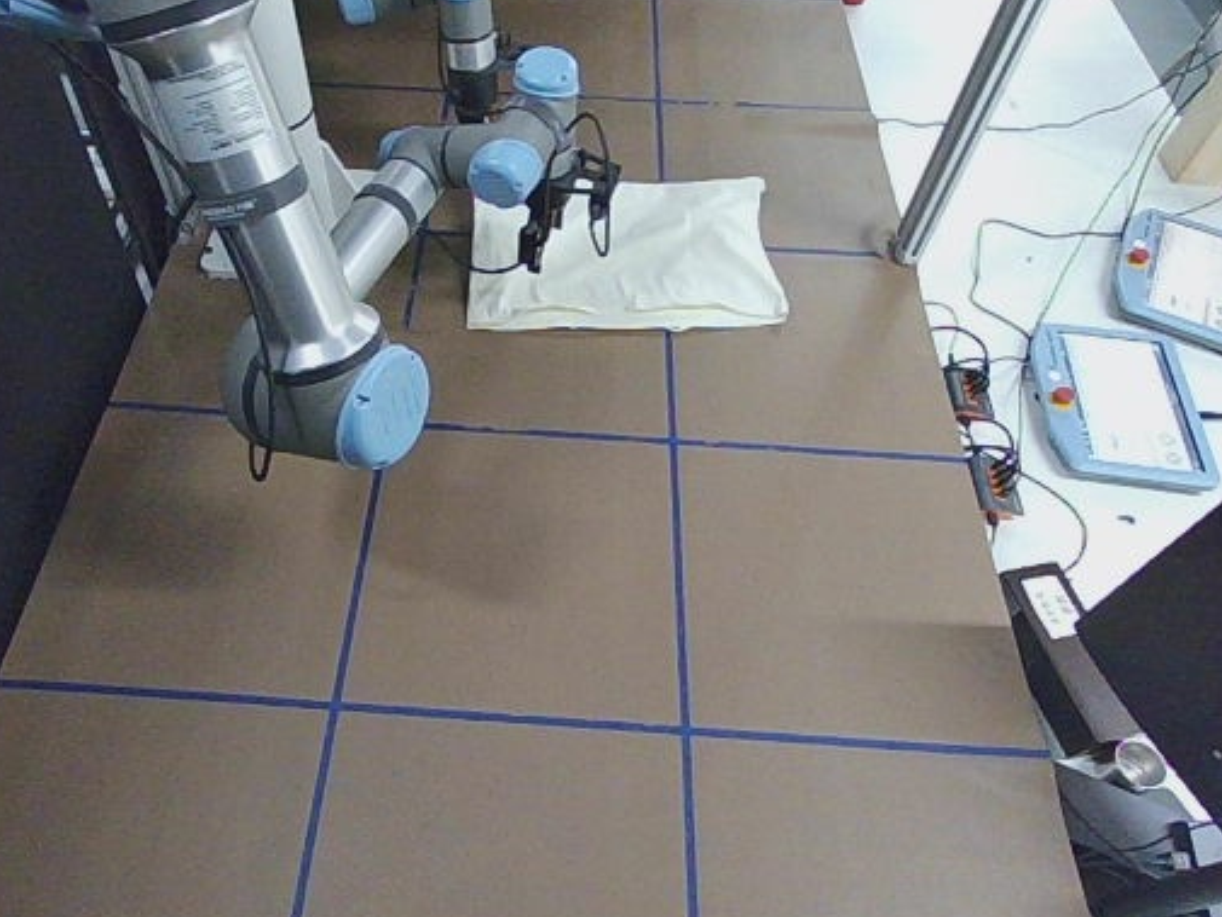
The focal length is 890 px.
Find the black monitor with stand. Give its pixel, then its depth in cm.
(1191, 642), 87.3 cm
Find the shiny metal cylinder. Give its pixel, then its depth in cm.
(1136, 763), 106.0 cm
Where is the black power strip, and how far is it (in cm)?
(995, 473), 128.3 cm
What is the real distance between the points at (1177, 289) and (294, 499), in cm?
150.5
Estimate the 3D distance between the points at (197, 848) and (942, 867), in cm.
77.3
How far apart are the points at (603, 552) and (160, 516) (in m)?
0.574
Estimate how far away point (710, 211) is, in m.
1.459
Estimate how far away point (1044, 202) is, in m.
1.691
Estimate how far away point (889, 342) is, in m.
1.341
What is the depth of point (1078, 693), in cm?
107.3
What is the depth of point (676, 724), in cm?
100.5
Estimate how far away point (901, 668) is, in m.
1.048
